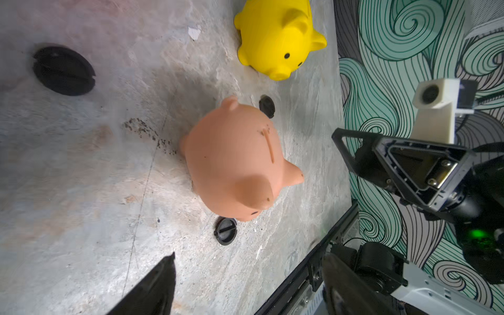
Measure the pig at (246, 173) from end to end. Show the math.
Physical size ≈ 10.3 cm
Endpoints: (203, 118), (271, 206)
Size in pixels = sqrt((271 - 203)^2 + (206 - 118)^2) = 111 px
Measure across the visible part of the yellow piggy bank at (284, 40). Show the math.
Physical size ≈ 12.0 cm
Endpoints: (242, 40), (326, 40)
Size in pixels = 326 - 242 = 84 px
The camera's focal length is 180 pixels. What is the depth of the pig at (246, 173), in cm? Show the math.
Distance = focal length * physical size / size in pixels = 180 * 10.3 / 111 = 16.7 cm
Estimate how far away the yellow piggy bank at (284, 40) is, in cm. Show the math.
Distance = focal length * physical size / size in pixels = 180 * 12.0 / 84 = 25.7 cm
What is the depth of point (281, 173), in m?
0.182
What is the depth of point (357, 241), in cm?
65.6
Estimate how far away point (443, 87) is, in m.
0.212
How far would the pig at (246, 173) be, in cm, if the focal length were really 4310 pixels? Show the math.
Distance = focal length * physical size / size in pixels = 4310 * 10.3 / 111 = 399.9 cm
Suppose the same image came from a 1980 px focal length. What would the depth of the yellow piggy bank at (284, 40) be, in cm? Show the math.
Distance = focal length * physical size / size in pixels = 1980 * 12.0 / 84 = 282.9 cm
